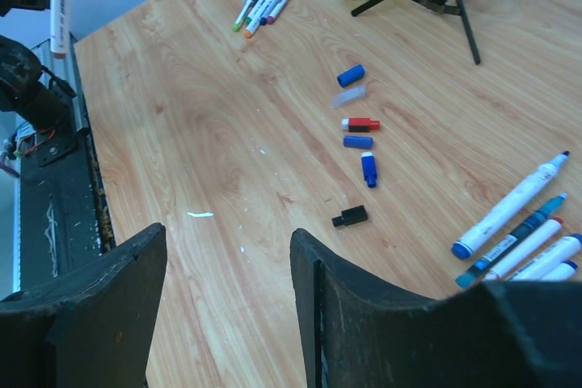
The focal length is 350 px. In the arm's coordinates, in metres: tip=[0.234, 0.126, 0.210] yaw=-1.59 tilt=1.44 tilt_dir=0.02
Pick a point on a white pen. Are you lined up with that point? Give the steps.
White pen: at (536, 181)
Where the gripper would land if it went straight down: (295, 324)
Offset right in the picture ≈ 0.218 m
Offset up in the picture ≈ 0.100 m
Picture right, in the arm's axes = (cos(yaw), sin(yaw)) = (cos(-1.59), sin(-1.59)) = (-0.019, -1.000)
Picture up, in the arm's axes = (-sin(yaw), cos(yaw)) = (1.000, -0.019)
Move = offset right × picture right + offset up × picture up = 0.218 × (-0.019, -1.000) + 0.100 × (1.000, -0.019) = (0.096, -0.220) m
Target = tip + move = (0.234, 0.126) + (0.096, -0.220) = (0.330, -0.094) m
Distance to move = √(0.096² + (-0.220)²) = 0.240 m
Lined up (within 0.02 m)? 0.240 ≥ 0.02, so no
